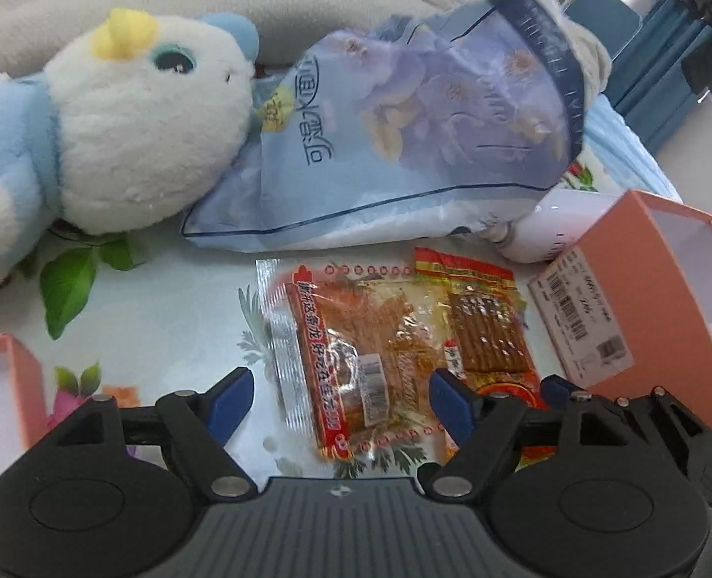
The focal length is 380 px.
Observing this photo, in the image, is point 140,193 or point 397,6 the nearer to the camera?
point 140,193

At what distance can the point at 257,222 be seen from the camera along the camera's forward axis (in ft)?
0.613

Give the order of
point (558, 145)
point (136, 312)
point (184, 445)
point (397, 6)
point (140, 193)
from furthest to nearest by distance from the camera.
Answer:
point (397, 6) > point (558, 145) > point (136, 312) > point (140, 193) > point (184, 445)

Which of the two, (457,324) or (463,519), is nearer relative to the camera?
(463,519)

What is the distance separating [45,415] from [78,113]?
0.442ft

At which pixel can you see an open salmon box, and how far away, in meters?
(645, 253), 0.191 meters

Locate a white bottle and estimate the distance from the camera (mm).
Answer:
(554, 228), 244 mm

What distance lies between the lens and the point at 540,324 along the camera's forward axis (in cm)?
25.7

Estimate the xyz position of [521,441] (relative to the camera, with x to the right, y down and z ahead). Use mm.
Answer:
(43, 40, 85)

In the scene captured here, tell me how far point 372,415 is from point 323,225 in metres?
0.101

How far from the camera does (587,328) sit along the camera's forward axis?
0.241 metres

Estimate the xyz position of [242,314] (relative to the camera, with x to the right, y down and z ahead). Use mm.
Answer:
(-57, 13, 183)

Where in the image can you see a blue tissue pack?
(419, 138)

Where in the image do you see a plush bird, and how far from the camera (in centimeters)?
(142, 123), 12.5 centimeters

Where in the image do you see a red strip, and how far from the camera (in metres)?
[359, 354], 0.193 metres

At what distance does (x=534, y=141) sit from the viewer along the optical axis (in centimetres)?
19.0

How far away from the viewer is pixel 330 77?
0.607ft

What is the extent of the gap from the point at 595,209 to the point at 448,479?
0.973 ft

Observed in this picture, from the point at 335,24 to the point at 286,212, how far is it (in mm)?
194

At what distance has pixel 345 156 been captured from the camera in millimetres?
197

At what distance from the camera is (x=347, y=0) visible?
26.5 centimetres

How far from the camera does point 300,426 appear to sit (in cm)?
16.7
